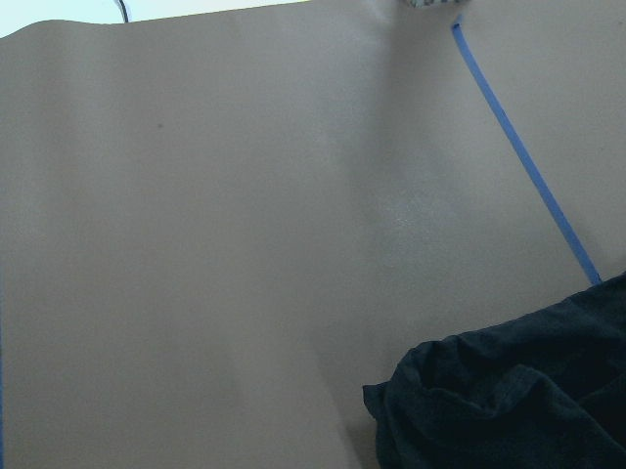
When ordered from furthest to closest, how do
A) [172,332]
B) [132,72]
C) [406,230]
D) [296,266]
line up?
1. [132,72]
2. [406,230]
3. [296,266]
4. [172,332]

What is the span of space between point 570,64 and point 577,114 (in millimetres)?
60

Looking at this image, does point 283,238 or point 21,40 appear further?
point 21,40

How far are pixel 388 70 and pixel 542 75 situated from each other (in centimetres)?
14.4

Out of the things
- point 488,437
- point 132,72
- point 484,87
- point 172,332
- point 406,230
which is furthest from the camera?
point 484,87

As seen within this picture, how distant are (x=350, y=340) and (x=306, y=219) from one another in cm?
9.2

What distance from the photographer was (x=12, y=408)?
0.851 feet

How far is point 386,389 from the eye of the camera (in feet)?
0.88

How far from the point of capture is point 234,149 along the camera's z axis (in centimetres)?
34.9

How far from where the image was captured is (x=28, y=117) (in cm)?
34.3

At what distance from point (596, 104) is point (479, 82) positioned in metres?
0.11

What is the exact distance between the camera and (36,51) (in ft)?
1.21

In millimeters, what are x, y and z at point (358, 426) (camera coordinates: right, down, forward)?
(27, 114, 274)

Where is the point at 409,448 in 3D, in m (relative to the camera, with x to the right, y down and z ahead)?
(0.053, 0.118, 0.253)

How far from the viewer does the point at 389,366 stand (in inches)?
11.45

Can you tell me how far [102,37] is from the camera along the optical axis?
38.3cm

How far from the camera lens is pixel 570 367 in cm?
29.4

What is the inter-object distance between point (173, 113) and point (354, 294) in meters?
0.20

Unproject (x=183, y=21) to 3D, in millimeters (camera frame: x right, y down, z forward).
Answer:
(-115, -191, 401)

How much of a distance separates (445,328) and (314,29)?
285 millimetres

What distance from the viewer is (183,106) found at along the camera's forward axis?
362 millimetres

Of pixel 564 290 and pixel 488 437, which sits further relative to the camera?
pixel 564 290

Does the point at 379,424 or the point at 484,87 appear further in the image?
the point at 484,87
